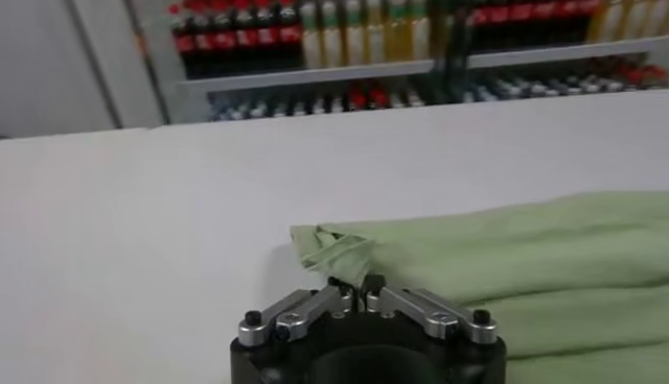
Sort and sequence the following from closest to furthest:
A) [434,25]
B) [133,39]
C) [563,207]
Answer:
[563,207], [434,25], [133,39]

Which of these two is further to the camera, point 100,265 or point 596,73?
point 596,73

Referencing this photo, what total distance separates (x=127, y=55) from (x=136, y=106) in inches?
10.05

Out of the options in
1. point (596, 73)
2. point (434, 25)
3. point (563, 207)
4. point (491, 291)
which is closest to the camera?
point (491, 291)

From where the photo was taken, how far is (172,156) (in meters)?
0.452

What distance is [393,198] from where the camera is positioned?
0.334 m

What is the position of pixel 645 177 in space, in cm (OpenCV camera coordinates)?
(29.6, -1.9, 32.5)

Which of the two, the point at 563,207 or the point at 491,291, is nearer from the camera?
the point at 491,291

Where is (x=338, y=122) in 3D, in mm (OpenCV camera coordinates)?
(5, -110, 506)

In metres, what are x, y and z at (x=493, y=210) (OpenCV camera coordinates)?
(0.141, 0.011, 0.305)

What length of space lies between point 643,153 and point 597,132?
0.208 ft

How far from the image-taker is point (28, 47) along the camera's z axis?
1.644 metres

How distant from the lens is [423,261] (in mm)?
262

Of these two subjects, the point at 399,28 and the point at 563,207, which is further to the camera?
the point at 399,28

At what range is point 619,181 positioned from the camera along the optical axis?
323mm

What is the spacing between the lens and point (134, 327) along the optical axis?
0.230 metres

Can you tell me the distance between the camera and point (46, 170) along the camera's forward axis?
17.71 inches

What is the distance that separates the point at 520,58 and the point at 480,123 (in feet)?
2.873

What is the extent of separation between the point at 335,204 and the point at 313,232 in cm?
5.1

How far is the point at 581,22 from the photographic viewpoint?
44.19 inches

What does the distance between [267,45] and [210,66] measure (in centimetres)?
21.2

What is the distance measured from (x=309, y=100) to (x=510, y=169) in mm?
1103

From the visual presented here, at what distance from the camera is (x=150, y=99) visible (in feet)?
5.913
